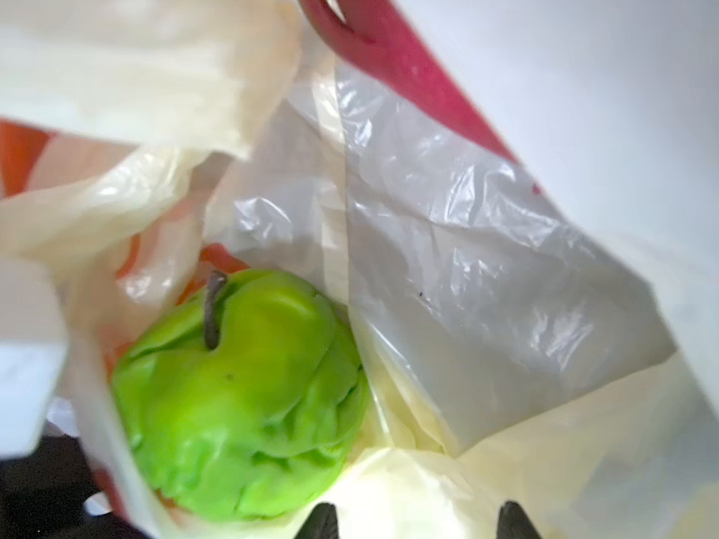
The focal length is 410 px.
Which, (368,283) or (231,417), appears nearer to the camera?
(231,417)

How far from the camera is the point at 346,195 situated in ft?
0.476

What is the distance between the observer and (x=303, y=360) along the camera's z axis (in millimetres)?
131

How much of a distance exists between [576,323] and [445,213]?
0.172ft

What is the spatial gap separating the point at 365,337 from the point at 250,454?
0.163ft

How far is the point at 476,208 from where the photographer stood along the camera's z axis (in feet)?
0.415

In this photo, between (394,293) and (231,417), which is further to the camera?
(394,293)

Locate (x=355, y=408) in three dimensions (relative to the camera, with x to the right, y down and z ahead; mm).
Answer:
(-1, 45, 142)

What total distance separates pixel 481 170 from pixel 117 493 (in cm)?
13.9

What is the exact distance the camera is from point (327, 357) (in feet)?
0.452

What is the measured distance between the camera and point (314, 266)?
151 mm

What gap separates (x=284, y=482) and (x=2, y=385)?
0.072 m

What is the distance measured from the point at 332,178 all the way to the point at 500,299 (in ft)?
0.224

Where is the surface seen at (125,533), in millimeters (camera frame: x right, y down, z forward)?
(-68, 73, 130)

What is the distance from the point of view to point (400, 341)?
14.4 centimetres

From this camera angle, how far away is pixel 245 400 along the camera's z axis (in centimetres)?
12.1

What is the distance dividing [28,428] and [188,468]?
0.128 ft

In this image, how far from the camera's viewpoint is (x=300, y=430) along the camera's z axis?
128 millimetres

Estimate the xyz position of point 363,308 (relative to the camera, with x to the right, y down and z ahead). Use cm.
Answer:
(0.2, 1.3, 14.7)

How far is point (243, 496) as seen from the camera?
0.412 feet
